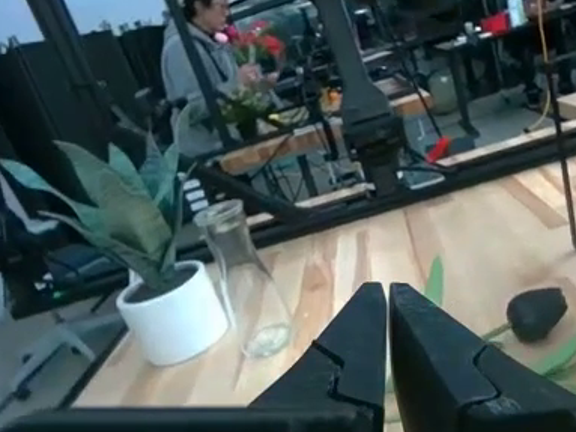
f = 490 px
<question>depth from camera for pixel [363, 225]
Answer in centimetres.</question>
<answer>~69.0 centimetres</answer>
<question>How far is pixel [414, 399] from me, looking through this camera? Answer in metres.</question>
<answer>~0.080 metres</answer>
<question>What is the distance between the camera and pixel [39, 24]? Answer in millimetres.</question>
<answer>~687 millimetres</answer>
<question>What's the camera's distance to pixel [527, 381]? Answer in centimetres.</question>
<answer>~6.0 centimetres</answer>
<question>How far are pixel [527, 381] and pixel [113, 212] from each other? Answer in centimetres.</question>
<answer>~44.6 centimetres</answer>
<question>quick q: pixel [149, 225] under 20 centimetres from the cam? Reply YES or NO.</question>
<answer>NO</answer>
